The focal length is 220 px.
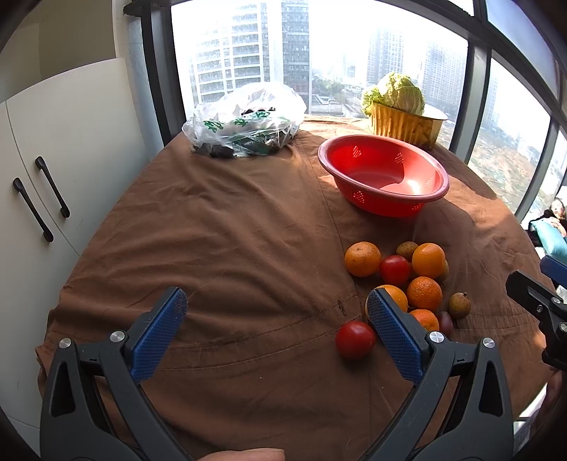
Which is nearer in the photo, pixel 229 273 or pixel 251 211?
pixel 229 273

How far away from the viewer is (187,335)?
163 millimetres

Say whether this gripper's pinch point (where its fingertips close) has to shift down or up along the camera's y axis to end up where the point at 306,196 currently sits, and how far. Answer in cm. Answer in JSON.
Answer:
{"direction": "up", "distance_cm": 7.8}

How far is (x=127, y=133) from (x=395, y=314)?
64.9 cm

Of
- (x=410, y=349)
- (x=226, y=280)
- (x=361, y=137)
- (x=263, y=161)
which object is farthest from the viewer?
(x=263, y=161)

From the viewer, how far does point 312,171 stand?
0.352 meters

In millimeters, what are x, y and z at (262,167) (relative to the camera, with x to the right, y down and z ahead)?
(-24, -104, 365)

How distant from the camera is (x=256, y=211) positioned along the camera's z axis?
27.7 cm

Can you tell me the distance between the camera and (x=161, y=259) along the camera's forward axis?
8.70 inches

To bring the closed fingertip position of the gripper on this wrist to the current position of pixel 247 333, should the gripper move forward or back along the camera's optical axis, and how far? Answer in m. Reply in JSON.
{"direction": "forward", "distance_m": 0.036}

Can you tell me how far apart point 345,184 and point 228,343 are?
0.702 ft

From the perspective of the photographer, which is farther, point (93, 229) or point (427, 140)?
point (427, 140)

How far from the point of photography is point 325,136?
46.9cm

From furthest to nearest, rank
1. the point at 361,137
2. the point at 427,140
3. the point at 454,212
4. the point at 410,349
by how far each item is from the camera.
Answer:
1. the point at 427,140
2. the point at 361,137
3. the point at 454,212
4. the point at 410,349

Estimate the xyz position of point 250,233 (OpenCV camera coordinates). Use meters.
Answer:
(-0.030, 0.007, 0.248)

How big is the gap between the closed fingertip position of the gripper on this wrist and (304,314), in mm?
67

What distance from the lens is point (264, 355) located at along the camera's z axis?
0.503ft

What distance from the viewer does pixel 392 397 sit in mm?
115

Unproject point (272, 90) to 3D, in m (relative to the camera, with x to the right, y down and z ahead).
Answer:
(-0.009, -0.315, 0.432)

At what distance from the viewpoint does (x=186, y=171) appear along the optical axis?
0.367m

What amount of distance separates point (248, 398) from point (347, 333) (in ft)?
0.298

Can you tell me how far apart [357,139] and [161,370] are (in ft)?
1.351

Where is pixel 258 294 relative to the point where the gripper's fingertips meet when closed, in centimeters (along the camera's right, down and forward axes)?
(-1.6, 2.6, 6.2)

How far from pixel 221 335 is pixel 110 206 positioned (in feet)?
1.434

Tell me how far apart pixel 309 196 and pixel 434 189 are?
0.184 meters

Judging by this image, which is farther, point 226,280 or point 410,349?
point 226,280

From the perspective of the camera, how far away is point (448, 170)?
372 mm
